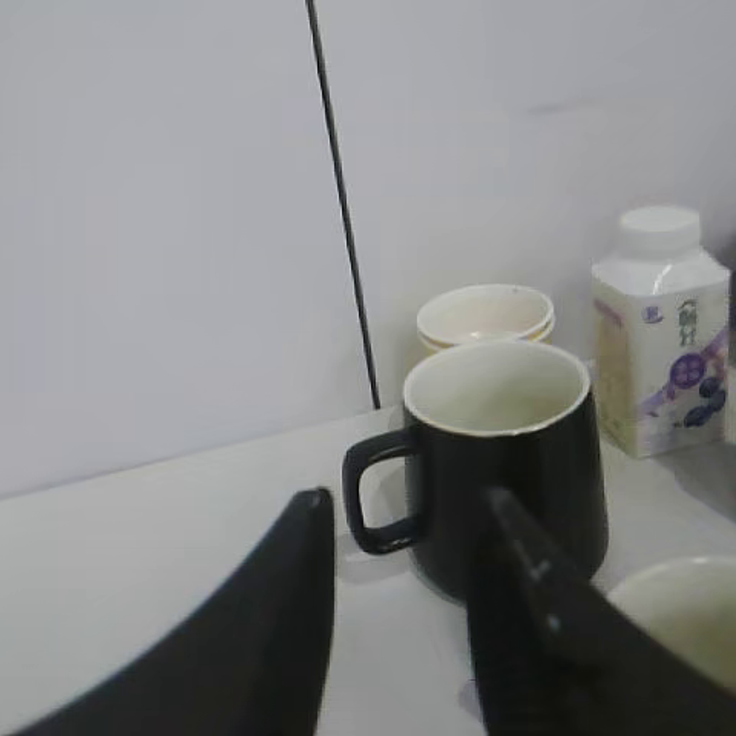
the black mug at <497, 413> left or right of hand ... right
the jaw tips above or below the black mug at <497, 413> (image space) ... below
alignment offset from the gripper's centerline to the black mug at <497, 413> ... 5.1 centimeters right and 8.2 centimeters down
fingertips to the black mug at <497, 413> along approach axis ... 22.0 centimeters
